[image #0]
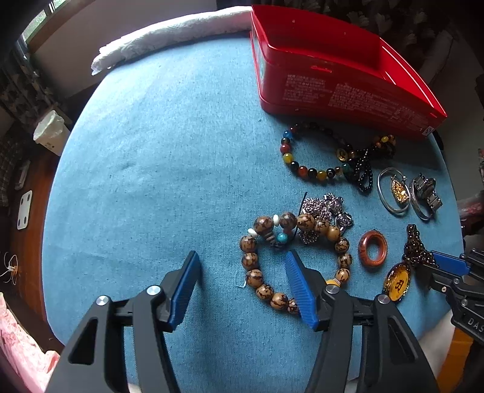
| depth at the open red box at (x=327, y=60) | 9.5 centimetres |
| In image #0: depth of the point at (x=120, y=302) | 6.2 centimetres |
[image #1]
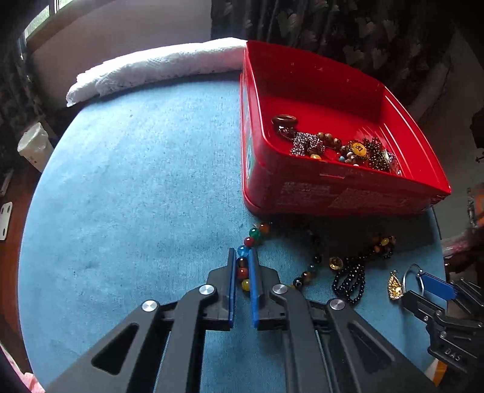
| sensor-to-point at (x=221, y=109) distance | 19.2 centimetres |
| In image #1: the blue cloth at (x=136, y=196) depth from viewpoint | 13.5 centimetres |
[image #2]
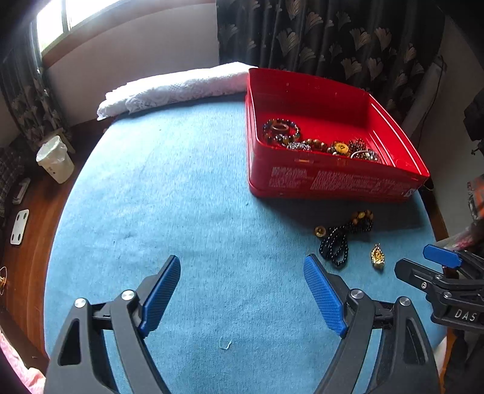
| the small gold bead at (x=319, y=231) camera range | 17.4 centimetres |
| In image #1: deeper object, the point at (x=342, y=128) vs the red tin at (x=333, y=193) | The point at (x=342, y=128) |
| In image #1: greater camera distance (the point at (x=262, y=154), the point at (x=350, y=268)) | The point at (x=350, y=268) |
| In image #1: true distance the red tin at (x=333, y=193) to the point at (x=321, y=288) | 7.1 centimetres |
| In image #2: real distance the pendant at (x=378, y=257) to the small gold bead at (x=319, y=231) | 7.9 centimetres |
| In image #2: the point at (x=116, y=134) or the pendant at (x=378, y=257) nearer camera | The pendant at (x=378, y=257) |
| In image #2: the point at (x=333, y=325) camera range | 6.3 centimetres |
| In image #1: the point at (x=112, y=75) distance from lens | 17.7 centimetres |
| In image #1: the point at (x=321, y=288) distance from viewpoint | 12.1 centimetres |
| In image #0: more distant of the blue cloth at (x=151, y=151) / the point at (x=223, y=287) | The blue cloth at (x=151, y=151) |
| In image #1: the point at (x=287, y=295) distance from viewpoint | 6.9 centimetres |
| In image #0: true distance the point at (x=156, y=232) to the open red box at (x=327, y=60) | 18.0 centimetres |
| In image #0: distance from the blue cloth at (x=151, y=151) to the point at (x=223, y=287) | 12.6 centimetres |
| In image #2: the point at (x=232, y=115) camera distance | 27.5 centimetres |
